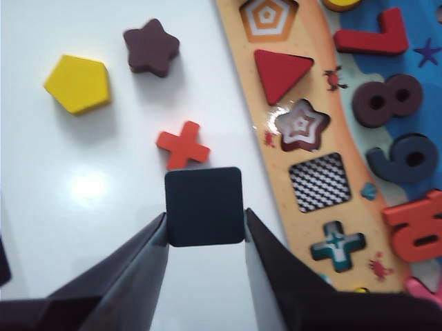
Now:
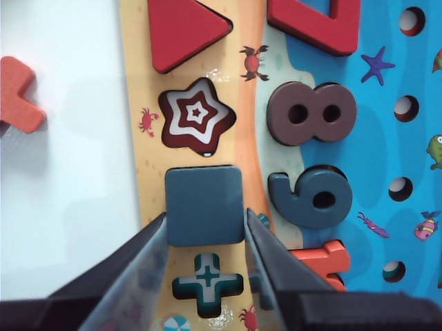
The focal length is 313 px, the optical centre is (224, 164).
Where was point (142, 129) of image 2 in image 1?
[267, 144]
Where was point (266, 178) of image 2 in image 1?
[364, 155]
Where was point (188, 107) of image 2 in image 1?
[294, 122]
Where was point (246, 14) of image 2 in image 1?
[320, 50]
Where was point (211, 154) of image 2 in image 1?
[317, 149]
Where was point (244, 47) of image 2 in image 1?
[325, 71]
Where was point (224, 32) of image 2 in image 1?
[309, 66]
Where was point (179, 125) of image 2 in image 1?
[290, 136]
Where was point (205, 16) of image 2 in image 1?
[294, 60]
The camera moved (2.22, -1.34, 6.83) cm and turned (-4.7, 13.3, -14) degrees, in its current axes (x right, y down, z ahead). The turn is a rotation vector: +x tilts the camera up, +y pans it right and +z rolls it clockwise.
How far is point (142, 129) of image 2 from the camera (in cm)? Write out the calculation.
In image 1: (267, 144)
Lens distortion: small
Corrected for the turn = (267, 144) rotated by (4.7, -13.3, 14) degrees = (201, 121)
Disparity in x = 201 - 142 = 59 px
Pixels from centre = 201 - 224 = -23 px
Depth = (focal length * move right - pixels from centre * move ahead) / disparity = (313 * 2.22 - (-23) * 6.83) / 59 = (694.86 - (-157.09)) / 59 = 851.95 / 59 = 14.4 cm
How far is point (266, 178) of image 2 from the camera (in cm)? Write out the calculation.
In image 1: (364, 155)
Lens distortion: small
Corrected for the turn = (364, 155) rotated by (4.7, -13.3, 14) degrees = (286, 154)
Disparity in y = 154 - 178 = -24 px
Pixels from centre = 154 - 164 = -10 px
Depth = (focal length * move down - pixels from centre * move ahead) / disparity = (313 * (-1.34) - (-10) * 6.83) / (-24) = (-419.42 - (-68.3)) / (-24) = -351.12 / (-24) = 14.6 cm
